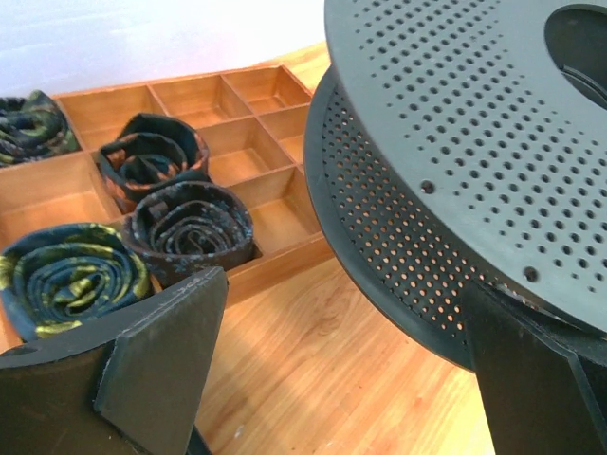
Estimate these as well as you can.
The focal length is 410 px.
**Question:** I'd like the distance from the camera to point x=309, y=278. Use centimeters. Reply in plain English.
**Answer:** The camera sees point x=309, y=278 at a depth of 39cm.

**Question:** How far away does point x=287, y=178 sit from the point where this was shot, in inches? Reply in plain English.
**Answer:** The camera sees point x=287, y=178 at a depth of 17in.

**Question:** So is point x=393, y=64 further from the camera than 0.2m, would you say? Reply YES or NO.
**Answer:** NO

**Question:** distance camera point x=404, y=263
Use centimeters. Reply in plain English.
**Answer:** The z-distance from the camera to point x=404, y=263 is 16cm.

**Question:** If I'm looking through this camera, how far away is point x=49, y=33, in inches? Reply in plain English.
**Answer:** Relative to the camera, point x=49, y=33 sits at a depth of 16in.

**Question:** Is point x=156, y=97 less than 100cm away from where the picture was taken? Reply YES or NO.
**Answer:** YES

